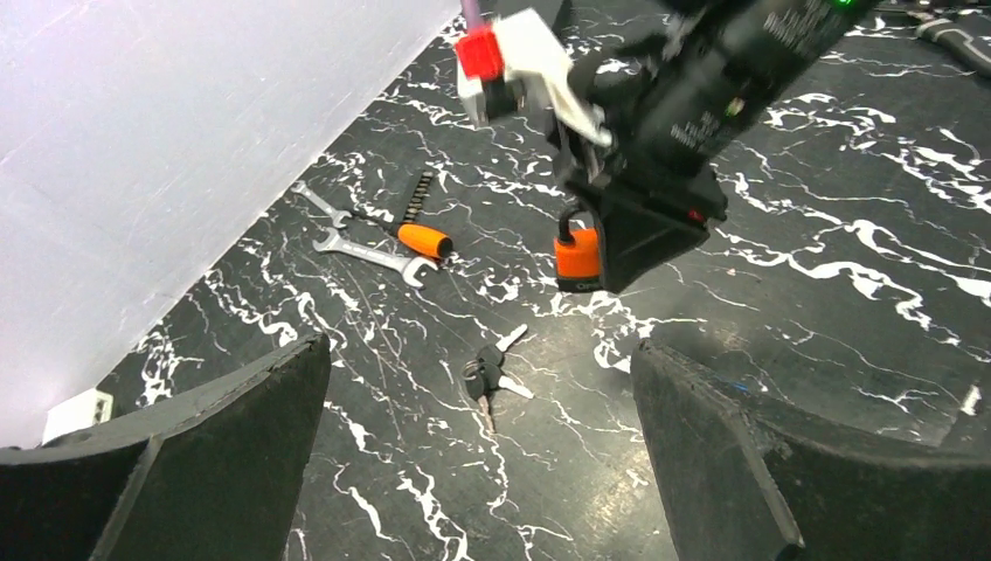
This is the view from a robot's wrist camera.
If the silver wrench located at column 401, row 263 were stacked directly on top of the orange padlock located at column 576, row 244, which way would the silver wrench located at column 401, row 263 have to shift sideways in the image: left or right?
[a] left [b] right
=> b
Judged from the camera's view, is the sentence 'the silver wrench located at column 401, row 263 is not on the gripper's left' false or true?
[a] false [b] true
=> a
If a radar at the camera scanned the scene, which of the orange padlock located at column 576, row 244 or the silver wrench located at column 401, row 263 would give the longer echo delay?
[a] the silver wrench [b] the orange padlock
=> a
